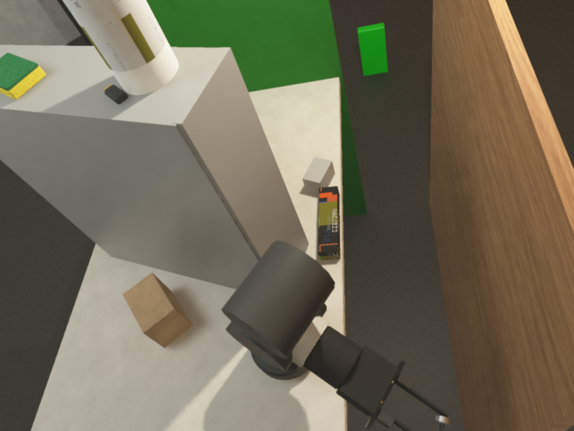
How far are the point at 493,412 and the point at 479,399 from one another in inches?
7.02

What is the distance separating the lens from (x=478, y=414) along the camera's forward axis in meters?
1.085

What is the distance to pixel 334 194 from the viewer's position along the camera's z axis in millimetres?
1080

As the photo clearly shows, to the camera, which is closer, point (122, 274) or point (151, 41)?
point (151, 41)

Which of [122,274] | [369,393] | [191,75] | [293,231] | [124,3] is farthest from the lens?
[122,274]

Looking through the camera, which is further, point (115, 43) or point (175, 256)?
point (175, 256)

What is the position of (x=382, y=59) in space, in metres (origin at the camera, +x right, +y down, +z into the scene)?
(0.519, -0.841, 2.406)

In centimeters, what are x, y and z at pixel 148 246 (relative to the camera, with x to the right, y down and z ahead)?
(-31.2, 7.1, 100.5)

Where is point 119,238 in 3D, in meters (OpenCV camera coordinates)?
(-0.390, 0.054, 1.034)

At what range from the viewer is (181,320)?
974 mm

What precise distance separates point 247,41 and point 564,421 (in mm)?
1165

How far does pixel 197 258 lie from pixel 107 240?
10.80 inches

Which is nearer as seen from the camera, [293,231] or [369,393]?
[369,393]

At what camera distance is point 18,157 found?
0.837 m

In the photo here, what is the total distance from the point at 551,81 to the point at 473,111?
5.618 feet

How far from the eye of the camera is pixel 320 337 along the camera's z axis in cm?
67.9

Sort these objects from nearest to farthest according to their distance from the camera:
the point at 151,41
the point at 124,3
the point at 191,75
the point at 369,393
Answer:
the point at 124,3, the point at 151,41, the point at 191,75, the point at 369,393

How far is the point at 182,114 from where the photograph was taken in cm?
57.0

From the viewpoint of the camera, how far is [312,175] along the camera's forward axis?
111.2 cm

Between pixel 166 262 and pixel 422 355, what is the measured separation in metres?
1.005

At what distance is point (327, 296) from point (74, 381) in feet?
2.354

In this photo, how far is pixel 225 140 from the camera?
25.87 inches

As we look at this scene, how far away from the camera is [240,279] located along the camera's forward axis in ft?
3.170
